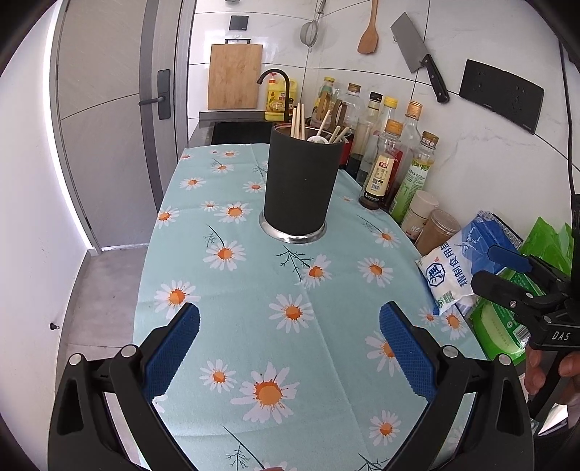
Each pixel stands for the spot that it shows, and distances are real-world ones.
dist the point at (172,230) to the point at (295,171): 0.226 m
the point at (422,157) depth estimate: 0.356 m
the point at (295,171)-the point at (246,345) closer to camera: the point at (246,345)
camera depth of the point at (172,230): 0.342 m
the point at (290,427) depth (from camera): 0.162 m
